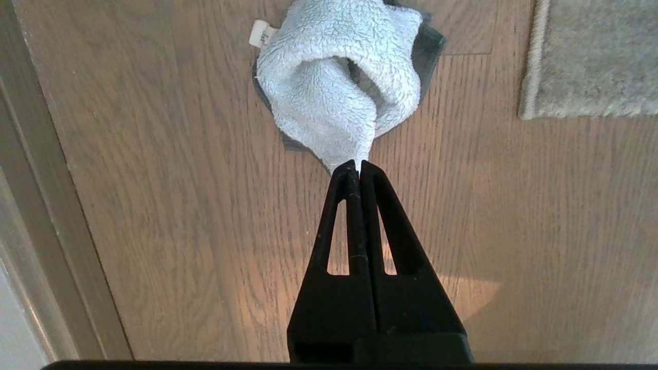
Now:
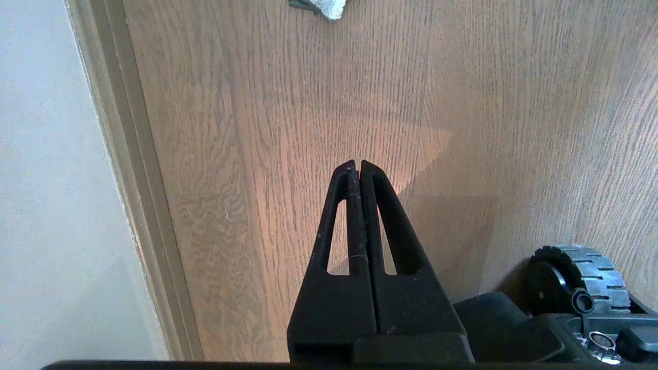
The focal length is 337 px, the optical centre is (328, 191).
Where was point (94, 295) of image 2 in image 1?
out of view
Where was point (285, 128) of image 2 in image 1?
[282, 283]
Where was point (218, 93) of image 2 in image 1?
[193, 246]
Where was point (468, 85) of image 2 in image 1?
[521, 231]
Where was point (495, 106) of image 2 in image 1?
[556, 254]
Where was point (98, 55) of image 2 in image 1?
[18, 234]
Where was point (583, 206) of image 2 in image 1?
out of view
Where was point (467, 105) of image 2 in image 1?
[520, 252]
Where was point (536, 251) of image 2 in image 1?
out of view
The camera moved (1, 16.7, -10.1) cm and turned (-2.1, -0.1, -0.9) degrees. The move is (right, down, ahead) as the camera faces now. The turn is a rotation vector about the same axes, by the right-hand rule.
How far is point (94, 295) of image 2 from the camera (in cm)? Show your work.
Match in image 1: out of view, so can't triangulate
Depth ≈ 38.0 cm
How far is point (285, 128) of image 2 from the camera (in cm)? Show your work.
Match in image 1: (282, 283)
Lens distortion: small
Corrected for the turn = (282, 283) rotated by (2.1, 0.1, 0.9) degrees = (282, 269)
Shift in y = 269 − 128 = 141 px
Pixels from centre = 269 − 191 = 78 px
Depth = (focal length × move down − pixels from centre × move ahead) / shift = (337 × 16.7 − 78 × (-10.1)) / 141 = (5627.9 − (-787.8)) / 141 = 6415.7 / 141 = 45.5 cm
